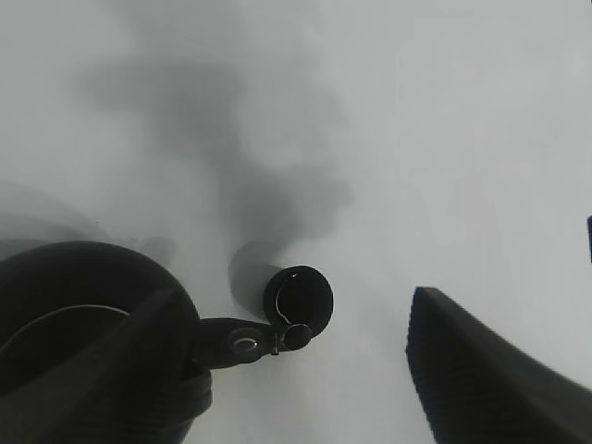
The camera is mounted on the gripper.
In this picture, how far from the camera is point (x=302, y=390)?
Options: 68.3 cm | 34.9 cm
34.9 cm
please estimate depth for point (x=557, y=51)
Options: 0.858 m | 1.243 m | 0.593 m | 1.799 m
0.593 m
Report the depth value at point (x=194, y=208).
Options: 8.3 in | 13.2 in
13.2 in
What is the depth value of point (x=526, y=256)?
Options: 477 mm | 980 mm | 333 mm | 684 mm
477 mm
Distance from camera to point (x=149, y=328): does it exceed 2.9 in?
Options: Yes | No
Yes
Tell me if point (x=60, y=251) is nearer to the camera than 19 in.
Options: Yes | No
Yes
